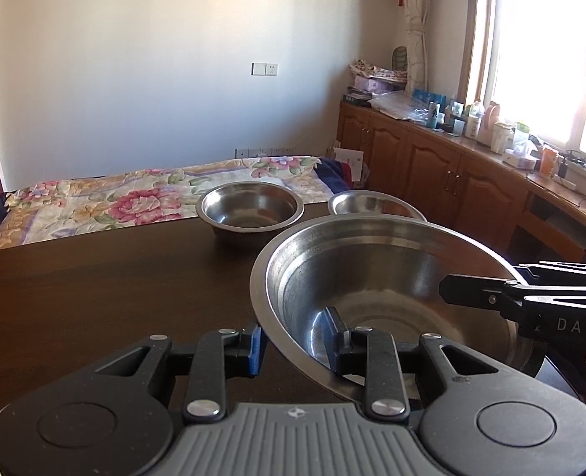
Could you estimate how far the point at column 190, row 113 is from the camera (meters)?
around 1.8 m
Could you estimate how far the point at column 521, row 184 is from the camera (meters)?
around 1.0 m
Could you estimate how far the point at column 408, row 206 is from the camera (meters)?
around 0.4 m
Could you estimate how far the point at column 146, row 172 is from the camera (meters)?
around 1.2 m
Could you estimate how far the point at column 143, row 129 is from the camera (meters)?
around 1.8 m
